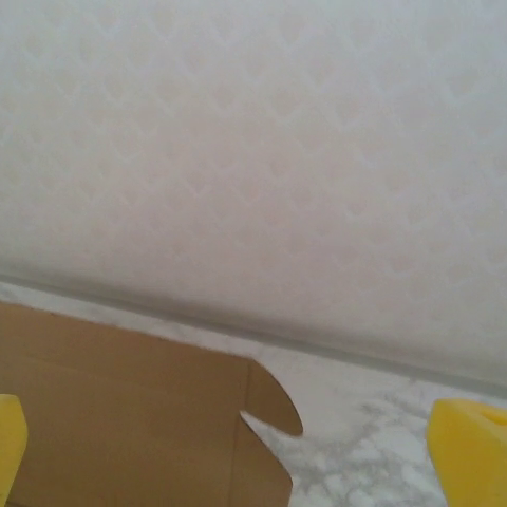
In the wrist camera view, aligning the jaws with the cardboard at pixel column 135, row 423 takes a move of 6.8 centimetres to the left and 16.9 centimetres down.
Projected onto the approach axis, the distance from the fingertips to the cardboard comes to 15.8 centimetres.
